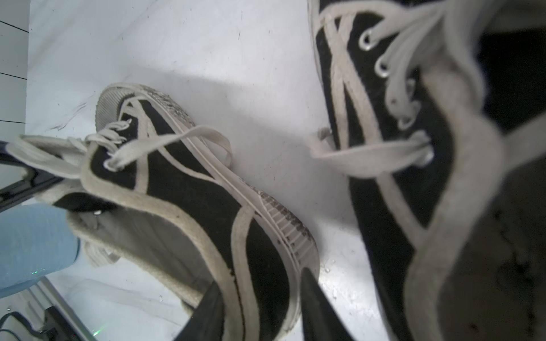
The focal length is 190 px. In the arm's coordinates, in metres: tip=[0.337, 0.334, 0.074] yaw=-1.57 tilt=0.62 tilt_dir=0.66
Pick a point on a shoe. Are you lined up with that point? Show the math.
Shoe: pixel (160, 207)
Where the gripper would land if lowered vertically: (266, 279)
Error right in the image ≈ -0.047 m
Error up in the image ≈ 0.033 m
Image right, in the arm's axes = (cos(yaw), sin(yaw)) = (cos(-1.57), sin(-1.57)) = (0.001, -1.000)
Image up, in the arm's axes = (-sin(yaw), cos(yaw)) = (1.000, 0.001)
Move = error right × image right + error up × image up = -0.047 × (0.001, -1.000) + 0.033 × (1.000, 0.001) = (0.033, 0.047) m
New position = tip + move = (0.337, 0.334) + (0.033, 0.047) = (0.370, 0.381) m
Length of the move = √(0.033² + 0.047²) = 0.057 m
Lined up (within 0.02 m)? 0.057 ≥ 0.02, so no
